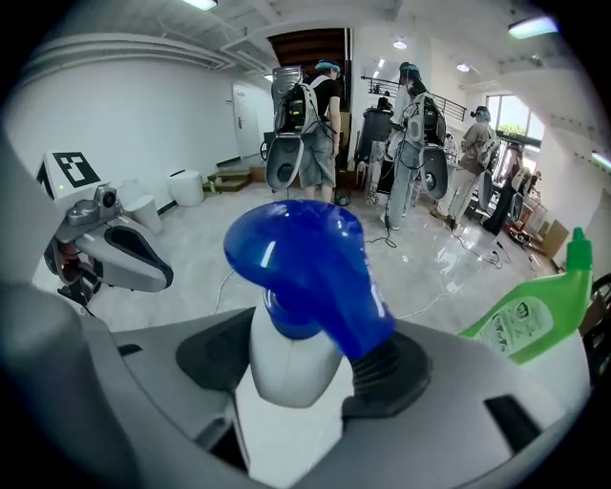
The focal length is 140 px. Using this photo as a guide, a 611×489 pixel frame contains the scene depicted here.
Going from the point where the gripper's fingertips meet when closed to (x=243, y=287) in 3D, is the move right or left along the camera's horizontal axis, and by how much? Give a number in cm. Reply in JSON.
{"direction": "left", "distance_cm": 38.5}

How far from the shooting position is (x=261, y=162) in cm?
285.9

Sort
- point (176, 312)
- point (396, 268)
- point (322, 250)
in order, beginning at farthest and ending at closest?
point (396, 268)
point (176, 312)
point (322, 250)

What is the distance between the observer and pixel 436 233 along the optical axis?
1.350 metres

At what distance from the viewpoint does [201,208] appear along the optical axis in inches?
71.17

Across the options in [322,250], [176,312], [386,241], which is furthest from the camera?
[386,241]

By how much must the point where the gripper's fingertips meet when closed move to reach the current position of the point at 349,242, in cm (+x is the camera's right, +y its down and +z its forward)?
(3.3, -5.2, -2.9)

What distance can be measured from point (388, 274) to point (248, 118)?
4.784 m

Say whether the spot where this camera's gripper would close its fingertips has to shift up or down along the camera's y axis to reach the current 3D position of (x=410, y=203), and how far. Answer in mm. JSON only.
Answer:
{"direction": "up", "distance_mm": 625}

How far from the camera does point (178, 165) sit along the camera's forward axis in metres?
1.837

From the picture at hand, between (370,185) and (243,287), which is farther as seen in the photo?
(370,185)

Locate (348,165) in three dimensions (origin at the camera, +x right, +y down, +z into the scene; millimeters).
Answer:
(727, -1194, 2090)

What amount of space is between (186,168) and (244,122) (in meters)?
2.253

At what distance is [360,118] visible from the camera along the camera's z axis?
6.187 ft

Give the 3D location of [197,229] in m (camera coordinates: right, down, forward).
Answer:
(-1.197, -0.122, 1.408)

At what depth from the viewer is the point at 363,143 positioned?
206.4 centimetres

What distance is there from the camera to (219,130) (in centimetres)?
243.8

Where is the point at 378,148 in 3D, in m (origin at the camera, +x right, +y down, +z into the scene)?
(0.909, -1.114, 1.453)

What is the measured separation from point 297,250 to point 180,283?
125.9cm

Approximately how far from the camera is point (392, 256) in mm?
1098

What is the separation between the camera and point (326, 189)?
141.4 centimetres

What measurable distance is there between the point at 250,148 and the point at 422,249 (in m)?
4.615

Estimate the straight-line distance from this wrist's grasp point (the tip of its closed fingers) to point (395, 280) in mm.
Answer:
1081

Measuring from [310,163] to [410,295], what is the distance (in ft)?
4.421

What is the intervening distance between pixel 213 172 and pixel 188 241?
2181mm

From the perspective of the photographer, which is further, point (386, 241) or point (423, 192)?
point (423, 192)

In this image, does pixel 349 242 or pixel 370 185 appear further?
pixel 370 185
